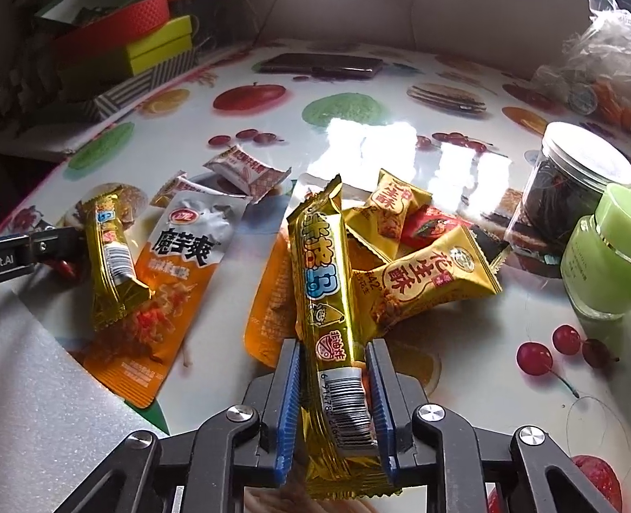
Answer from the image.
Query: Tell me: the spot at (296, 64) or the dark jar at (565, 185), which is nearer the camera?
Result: Pretty sure it's the dark jar at (565, 185).
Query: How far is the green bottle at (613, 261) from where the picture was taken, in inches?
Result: Looks like 4.4 in.
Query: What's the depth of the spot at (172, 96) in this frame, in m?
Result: 0.374 m from the camera.
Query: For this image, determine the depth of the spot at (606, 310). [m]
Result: That's 0.126 m.
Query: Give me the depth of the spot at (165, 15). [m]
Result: Around 0.384 m.
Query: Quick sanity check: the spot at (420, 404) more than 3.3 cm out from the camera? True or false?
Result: true
